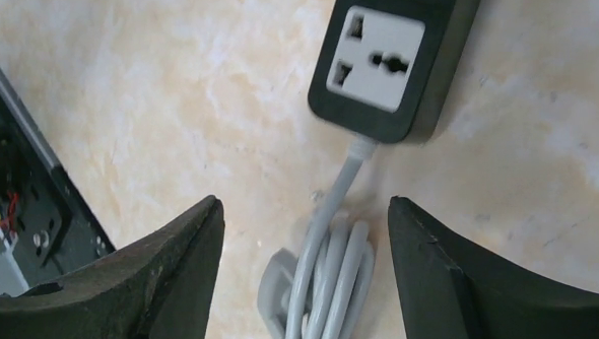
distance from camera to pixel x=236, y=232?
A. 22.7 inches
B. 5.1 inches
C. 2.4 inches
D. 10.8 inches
D.
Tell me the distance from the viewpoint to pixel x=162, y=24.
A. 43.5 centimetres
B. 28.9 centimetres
B.
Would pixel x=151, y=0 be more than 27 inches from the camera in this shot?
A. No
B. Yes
A.
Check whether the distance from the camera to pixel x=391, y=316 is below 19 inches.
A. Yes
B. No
A.
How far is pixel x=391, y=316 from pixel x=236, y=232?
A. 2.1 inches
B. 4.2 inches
B.
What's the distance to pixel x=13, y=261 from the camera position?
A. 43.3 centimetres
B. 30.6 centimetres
A.
